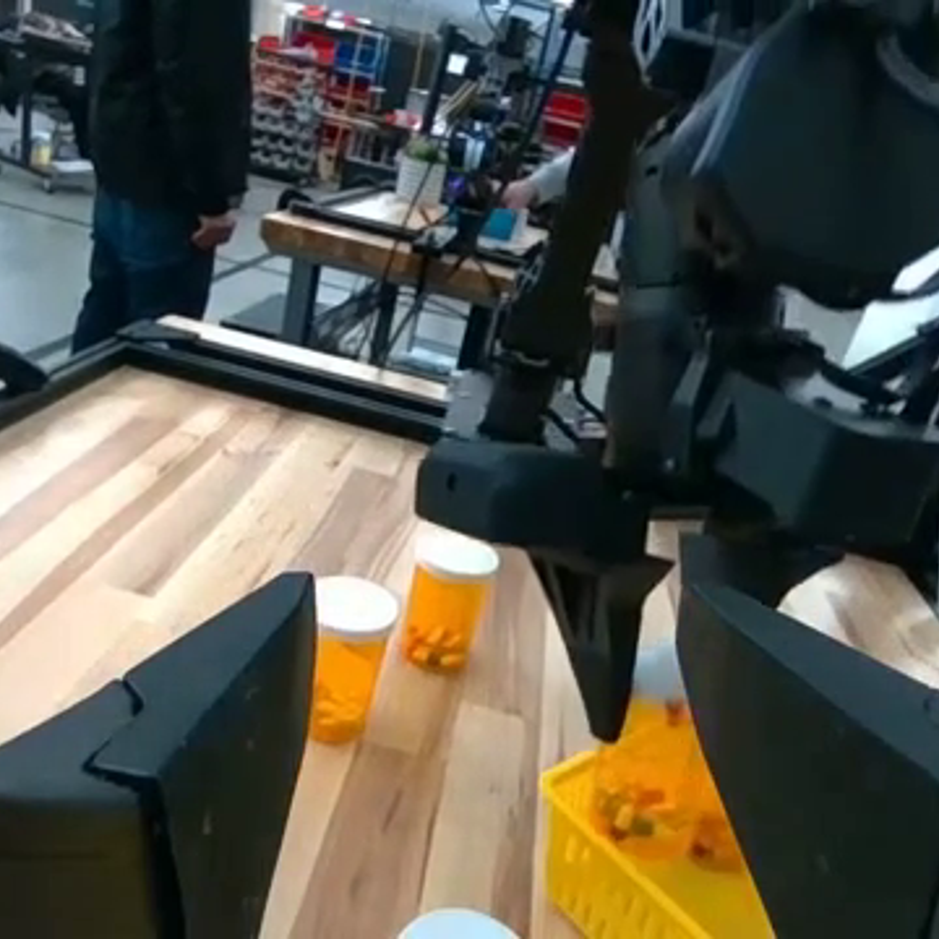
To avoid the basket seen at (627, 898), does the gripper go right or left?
Left.
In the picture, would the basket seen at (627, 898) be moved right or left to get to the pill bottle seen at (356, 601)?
Left.
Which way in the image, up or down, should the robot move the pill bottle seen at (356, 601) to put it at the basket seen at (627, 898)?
Down.
